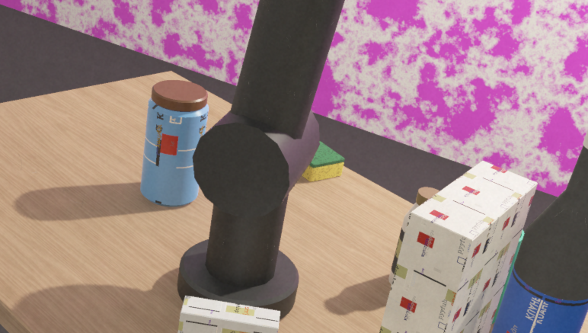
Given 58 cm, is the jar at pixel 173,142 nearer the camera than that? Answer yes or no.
No
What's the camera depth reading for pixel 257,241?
Roughly 87.3 cm
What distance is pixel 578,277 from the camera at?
Roughly 75.0 cm
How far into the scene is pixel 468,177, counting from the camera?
Roughly 78.5 cm
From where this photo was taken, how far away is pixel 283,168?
Roughly 80.4 cm
